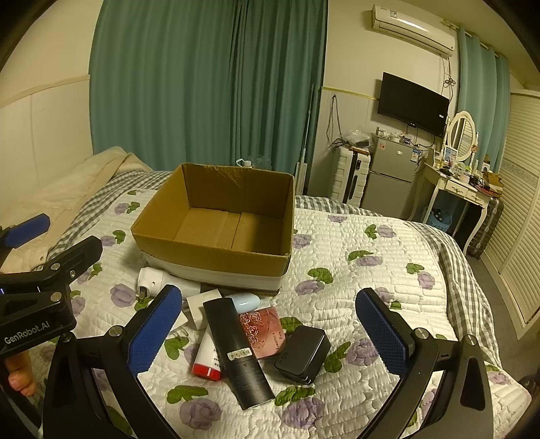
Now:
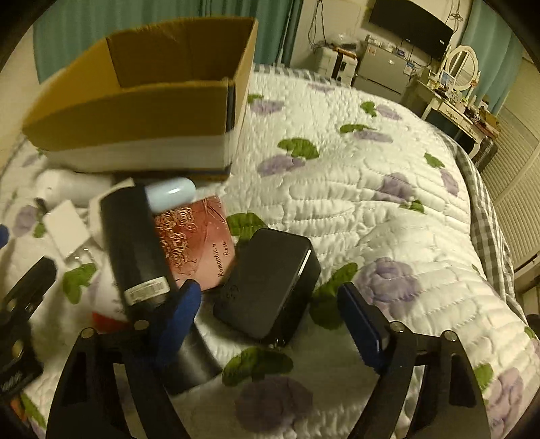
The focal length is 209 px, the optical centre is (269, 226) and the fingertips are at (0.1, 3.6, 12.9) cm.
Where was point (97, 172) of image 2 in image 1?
[188, 279]
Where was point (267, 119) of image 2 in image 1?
[301, 252]
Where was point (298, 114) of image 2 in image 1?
[320, 247]
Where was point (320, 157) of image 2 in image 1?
[333, 282]
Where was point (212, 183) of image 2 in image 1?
[267, 296]
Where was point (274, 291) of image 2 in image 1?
[307, 355]
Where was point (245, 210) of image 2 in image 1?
[290, 315]
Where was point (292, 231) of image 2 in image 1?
[316, 326]
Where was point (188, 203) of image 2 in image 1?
[256, 309]
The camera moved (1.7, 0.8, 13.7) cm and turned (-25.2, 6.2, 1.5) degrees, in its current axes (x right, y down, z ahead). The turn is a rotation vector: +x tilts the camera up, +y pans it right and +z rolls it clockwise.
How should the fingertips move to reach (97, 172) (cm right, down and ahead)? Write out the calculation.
Same point in image 1: (188, 279)
Lens distortion: too large to triangulate
Depth: about 14.4 cm
Right of the camera: about -16.5 cm
Down from the camera: about -5.2 cm
Offset = (right, down, depth) - fingertips = (-16.5, -5.2, 14.4) - (0.1, 3.6, 12.9) = (-16.6, -8.8, 1.5) cm
Is that point where the fingertips would close? no
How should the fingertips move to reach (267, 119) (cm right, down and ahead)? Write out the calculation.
Same point in image 1: (301, 252)
Lens distortion: too large to triangulate
Depth: about 22.5 cm
Right of the camera: about -0.2 cm
Down from the camera: about -12.7 cm
Offset = (right, down, depth) - fingertips = (-0.2, -12.7, 22.5) - (0.1, 3.6, 12.9) = (-0.3, -16.3, 9.6) cm
Is that point where the fingertips would close? no
